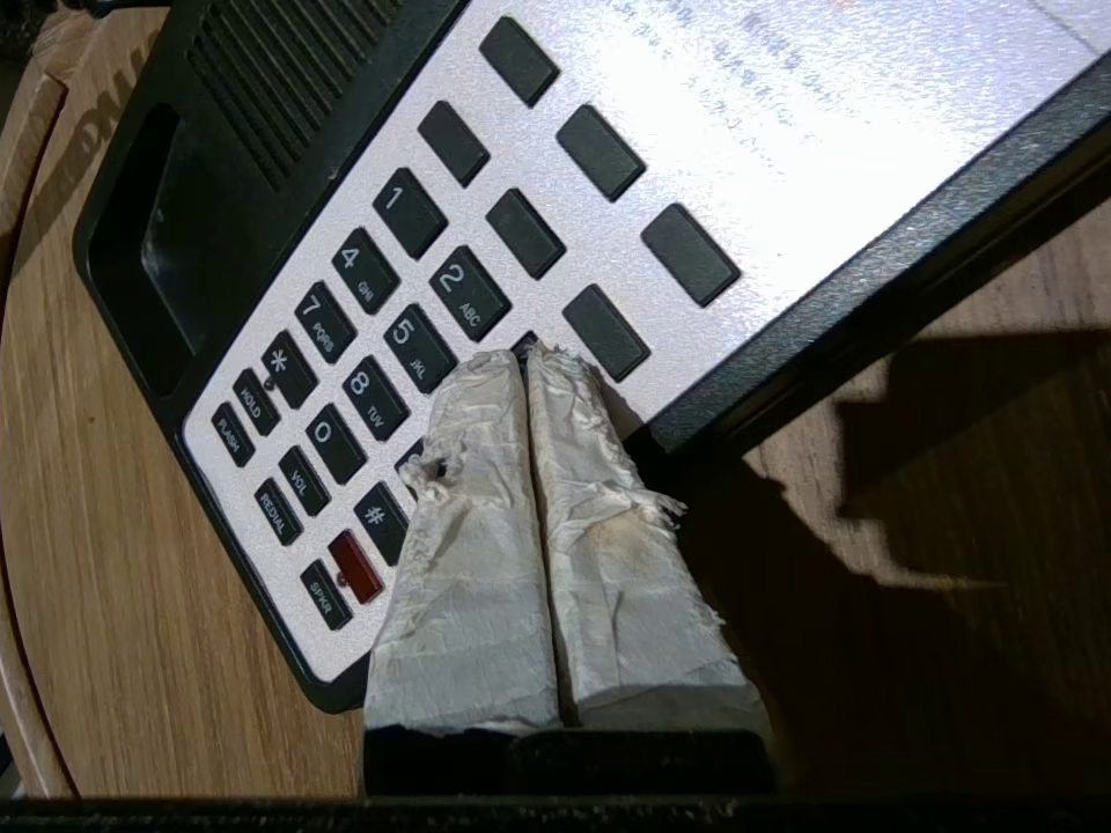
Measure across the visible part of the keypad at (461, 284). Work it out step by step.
Physical size: about 1.6 cm
Edges: (445, 262), (493, 325)
Apparent size = sqrt((493 - 445)^2 + (325 - 262)^2) = 79 px
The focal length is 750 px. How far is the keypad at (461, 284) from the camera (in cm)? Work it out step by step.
Distance from the camera = focal length * physical size / apparent size = 750 * 1.6 / 79 = 15.2 cm
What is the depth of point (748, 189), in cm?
11.2
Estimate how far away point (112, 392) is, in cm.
25.9
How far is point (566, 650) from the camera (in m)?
0.076
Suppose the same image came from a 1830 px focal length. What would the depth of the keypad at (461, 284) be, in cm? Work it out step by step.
Distance from the camera = focal length * physical size / apparent size = 1830 * 1.6 / 79 = 37.1 cm
